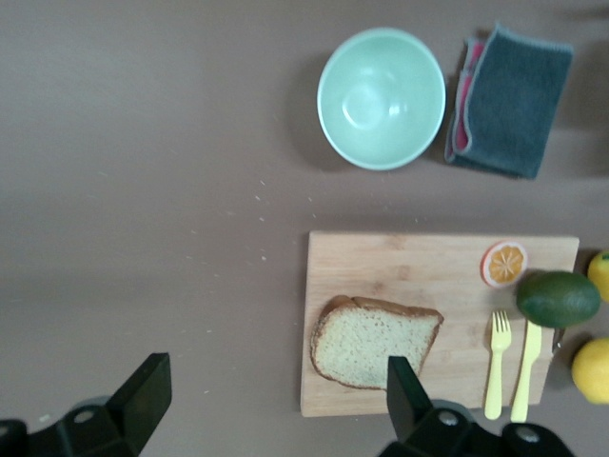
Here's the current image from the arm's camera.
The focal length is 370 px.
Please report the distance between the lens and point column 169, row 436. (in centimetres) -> Around 46.0 centimetres.
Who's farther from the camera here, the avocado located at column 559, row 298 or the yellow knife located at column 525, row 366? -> The yellow knife is farther.
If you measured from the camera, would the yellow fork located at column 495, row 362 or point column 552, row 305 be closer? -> Point column 552, row 305 is closer.
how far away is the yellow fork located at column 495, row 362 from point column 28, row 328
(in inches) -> It comes to 21.8 inches.
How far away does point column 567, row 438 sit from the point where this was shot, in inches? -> Somewhere near 21.2 inches.
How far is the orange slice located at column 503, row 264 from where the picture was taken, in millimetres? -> Close to 429 millimetres.
